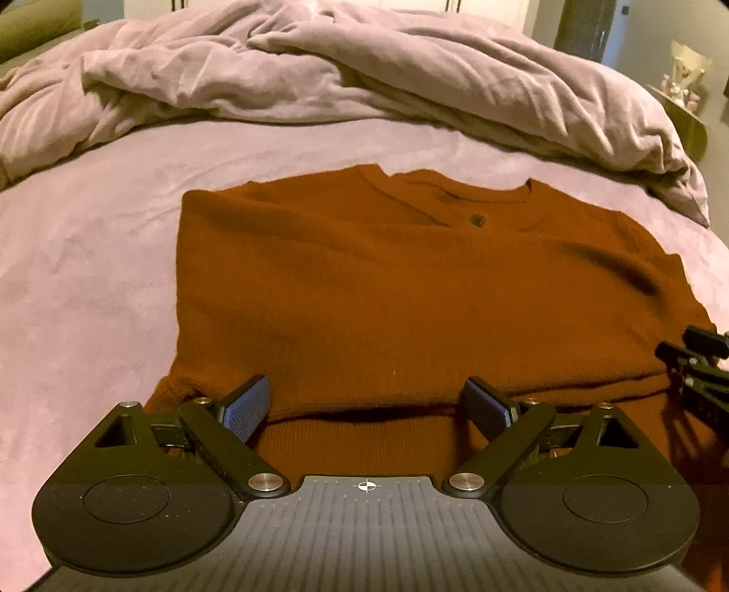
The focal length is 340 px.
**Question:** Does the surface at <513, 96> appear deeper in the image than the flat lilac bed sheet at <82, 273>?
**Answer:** Yep.

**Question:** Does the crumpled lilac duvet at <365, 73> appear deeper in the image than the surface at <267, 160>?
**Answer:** Yep.

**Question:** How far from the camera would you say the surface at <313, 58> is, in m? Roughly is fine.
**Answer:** Roughly 0.38 meters.

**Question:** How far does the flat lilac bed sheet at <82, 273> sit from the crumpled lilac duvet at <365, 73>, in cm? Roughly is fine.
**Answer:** Roughly 41 centimeters.

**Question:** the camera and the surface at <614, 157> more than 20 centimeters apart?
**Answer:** Yep.

